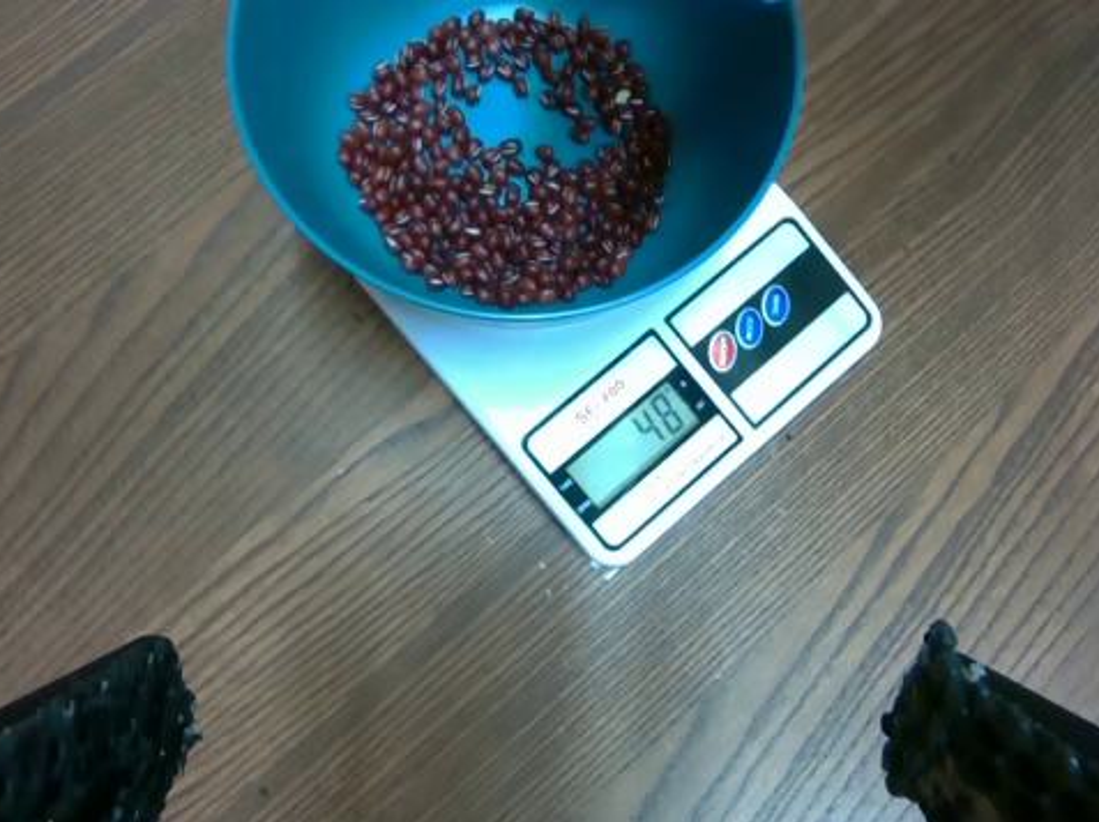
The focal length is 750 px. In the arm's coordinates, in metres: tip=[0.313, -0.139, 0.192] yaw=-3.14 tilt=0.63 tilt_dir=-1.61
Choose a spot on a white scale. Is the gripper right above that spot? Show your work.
White scale: at (627, 399)
Where the gripper would land: (536, 593)
Gap right in the image ≈ 0.033 m
Gap up in the image ≈ 0.073 m
Image right, in the arm's axes = (cos(yaw), sin(yaw)) = (cos(-3.14), sin(-3.14)) = (-1.000, -0.002)
Image up, in the arm's axes = (-sin(yaw), cos(yaw)) = (0.002, -1.000)
Move = gap right × image right + gap up × image up = 0.033 × (-1.000, -0.002) + 0.073 × (0.002, -1.000) = (-0.033, -0.073) m
Target = tip + move = (0.313, -0.139) + (-0.033, -0.073) = (0.280, -0.212) m
Distance to move = √((-0.033)² + (-0.073)²) = 0.080 m
Lined up (within 0.02 m)? 0.080 ≥ 0.02, so no
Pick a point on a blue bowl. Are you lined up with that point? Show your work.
Blue bowl: at (719, 49)
Where the gripper would land: (536, 593)
Gap right in the image ≈ 0.059 m
Gap up in the image ≈ 0.185 m
Image right, in the arm's axes = (cos(yaw), sin(yaw)) = (cos(-3.14), sin(-3.14)) = (-1.000, -0.002)
Image up, in the arm's axes = (-sin(yaw), cos(yaw)) = (0.002, -1.000)
Move = gap right × image right + gap up × image up = 0.059 × (-1.000, -0.002) + 0.185 × (0.002, -1.000) = (-0.059, -0.185) m
Target = tip + move = (0.313, -0.139) + (-0.059, -0.185) = (0.254, -0.324) m
Distance to move = √((-0.059)² + (-0.185)²) = 0.194 m
Lined up (within 0.02 m)? 0.194 ≥ 0.02, so no
